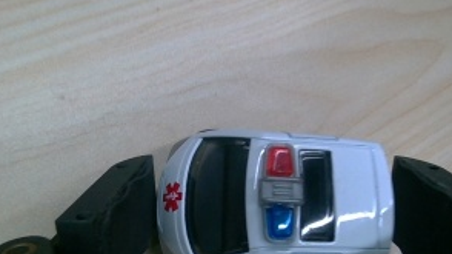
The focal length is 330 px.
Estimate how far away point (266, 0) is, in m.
0.132
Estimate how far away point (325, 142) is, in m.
0.080
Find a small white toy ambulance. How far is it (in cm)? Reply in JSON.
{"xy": [275, 205], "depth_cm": 7.0}
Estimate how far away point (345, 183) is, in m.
0.076
